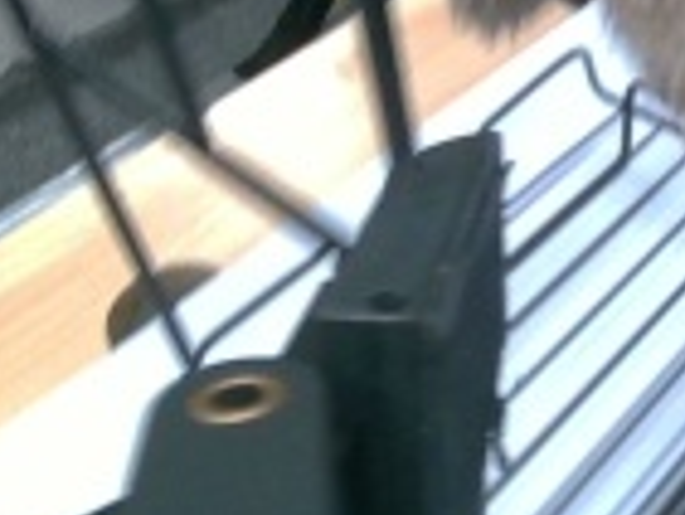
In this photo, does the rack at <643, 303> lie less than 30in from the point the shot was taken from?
yes
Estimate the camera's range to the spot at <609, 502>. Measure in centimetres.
~33.7cm
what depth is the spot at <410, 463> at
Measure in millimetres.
~75mm
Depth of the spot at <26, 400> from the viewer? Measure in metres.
~0.418m
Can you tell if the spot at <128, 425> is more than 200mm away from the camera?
yes
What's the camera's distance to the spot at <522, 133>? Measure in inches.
~17.5in
